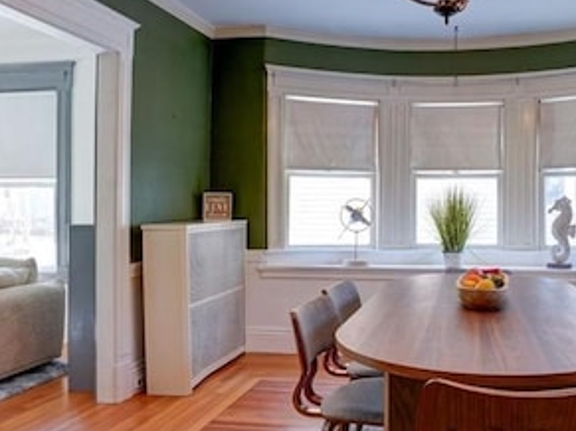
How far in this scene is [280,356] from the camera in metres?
4.66

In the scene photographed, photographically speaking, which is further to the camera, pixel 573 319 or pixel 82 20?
pixel 82 20

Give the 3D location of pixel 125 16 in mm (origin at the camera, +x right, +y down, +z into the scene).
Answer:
(-911, -1159, 3743)

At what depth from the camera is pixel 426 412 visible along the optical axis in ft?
4.13

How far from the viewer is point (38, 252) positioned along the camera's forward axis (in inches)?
210

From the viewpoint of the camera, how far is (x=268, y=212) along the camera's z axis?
4.75 m

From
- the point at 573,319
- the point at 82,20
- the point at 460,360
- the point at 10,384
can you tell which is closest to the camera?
the point at 460,360

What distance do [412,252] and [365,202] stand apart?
1.84 ft

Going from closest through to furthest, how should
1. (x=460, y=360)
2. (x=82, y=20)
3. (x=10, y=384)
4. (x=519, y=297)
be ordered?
(x=460, y=360), (x=519, y=297), (x=82, y=20), (x=10, y=384)

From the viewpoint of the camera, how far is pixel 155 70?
4093 mm

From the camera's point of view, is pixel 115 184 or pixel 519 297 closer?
pixel 519 297

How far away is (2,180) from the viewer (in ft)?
17.7

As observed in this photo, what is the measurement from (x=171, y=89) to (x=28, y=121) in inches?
65.6

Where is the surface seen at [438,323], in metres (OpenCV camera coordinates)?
(0.50, 0.36, 1.96)

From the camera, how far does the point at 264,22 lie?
15.1ft

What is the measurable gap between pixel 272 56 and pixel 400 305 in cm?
292

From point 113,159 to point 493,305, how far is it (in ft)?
7.93

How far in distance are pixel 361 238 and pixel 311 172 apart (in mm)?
664

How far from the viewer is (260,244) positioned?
15.7 ft

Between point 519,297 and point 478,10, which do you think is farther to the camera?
point 478,10

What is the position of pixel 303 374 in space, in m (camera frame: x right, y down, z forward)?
(0.07, 0.54, 2.10)

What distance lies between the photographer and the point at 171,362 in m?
3.85

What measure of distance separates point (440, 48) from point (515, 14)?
838 millimetres
